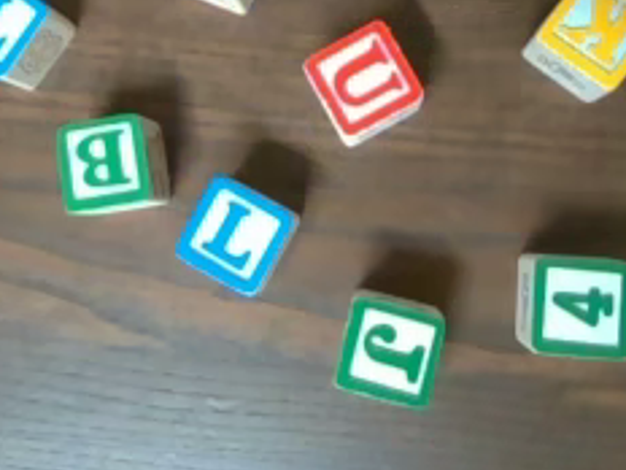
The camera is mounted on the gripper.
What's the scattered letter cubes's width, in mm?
About 32 mm

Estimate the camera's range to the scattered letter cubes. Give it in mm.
About 288 mm

